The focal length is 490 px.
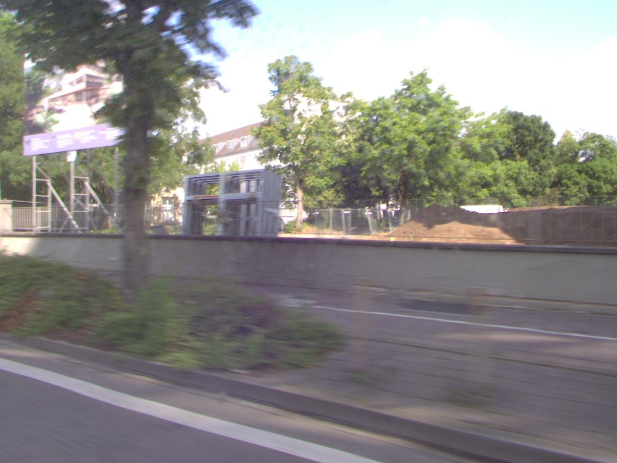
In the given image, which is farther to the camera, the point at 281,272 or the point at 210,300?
the point at 281,272

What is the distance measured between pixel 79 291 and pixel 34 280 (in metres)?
0.73

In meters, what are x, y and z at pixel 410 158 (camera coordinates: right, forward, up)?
(7.28, 35.65, 5.08)

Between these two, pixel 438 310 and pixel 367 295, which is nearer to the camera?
pixel 438 310

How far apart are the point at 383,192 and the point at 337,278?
41.9 m

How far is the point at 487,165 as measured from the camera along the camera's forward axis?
6378cm

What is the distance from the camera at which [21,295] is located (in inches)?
300

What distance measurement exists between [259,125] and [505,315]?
3563cm

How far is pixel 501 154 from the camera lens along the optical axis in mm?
70895

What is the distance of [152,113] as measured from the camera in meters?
8.18

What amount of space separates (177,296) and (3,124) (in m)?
24.9

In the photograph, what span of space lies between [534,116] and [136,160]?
67.7m

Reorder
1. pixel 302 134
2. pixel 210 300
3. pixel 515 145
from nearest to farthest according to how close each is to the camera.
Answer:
pixel 210 300, pixel 302 134, pixel 515 145

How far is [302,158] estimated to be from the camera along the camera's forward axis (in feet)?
138

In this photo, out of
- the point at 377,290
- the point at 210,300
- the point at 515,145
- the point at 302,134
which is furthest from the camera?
the point at 515,145

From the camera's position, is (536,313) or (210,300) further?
(536,313)

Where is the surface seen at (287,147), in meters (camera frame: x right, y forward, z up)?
(-1.75, 40.00, 6.56)

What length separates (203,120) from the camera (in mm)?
33267

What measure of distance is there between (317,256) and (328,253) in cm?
26

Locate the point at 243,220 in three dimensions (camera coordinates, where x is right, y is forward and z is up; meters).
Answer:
(-1.62, 12.26, 0.26)

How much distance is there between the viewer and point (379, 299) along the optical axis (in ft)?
29.2

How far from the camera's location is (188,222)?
555 inches

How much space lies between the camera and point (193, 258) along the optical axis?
455 inches
